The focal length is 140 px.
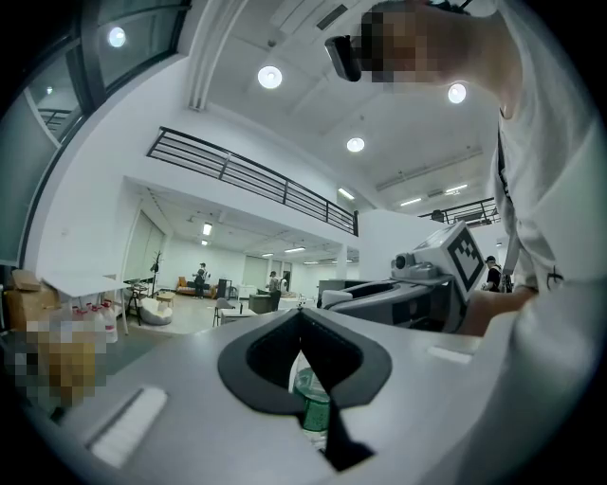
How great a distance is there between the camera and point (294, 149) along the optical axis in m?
3.931

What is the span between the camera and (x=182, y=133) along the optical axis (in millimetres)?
2030

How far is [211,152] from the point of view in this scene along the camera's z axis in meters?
2.448

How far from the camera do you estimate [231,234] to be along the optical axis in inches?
181.89

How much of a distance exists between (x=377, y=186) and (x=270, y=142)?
17.671ft

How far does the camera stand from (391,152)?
445.7cm

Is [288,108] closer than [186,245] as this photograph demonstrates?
Yes

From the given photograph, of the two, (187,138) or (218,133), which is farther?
(218,133)

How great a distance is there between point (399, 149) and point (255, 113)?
5.059 meters

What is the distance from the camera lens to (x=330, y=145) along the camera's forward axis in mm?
4688

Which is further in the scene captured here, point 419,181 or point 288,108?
point 419,181

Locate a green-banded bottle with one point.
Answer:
(310, 399)

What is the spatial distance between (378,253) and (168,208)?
20.814 feet

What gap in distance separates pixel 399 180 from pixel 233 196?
6956mm

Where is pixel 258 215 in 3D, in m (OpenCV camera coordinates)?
(-0.821, -0.481, 2.770)

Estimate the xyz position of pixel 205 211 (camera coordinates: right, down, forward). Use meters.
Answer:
(-2.370, -0.703, 3.194)

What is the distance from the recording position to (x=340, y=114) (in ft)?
11.532

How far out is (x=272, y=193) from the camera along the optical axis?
324.2 cm
